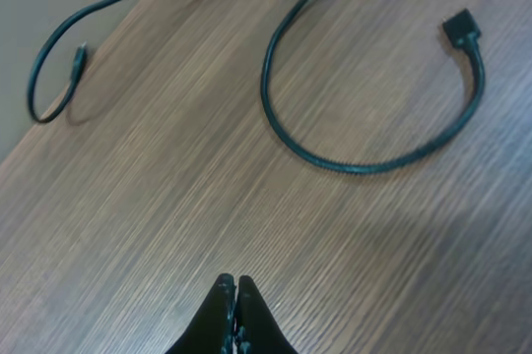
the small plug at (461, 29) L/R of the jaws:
right
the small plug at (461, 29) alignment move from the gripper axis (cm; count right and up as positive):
14.2, 6.8
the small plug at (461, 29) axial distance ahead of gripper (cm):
15.1
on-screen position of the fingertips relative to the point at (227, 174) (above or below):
below
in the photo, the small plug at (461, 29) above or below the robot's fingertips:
above
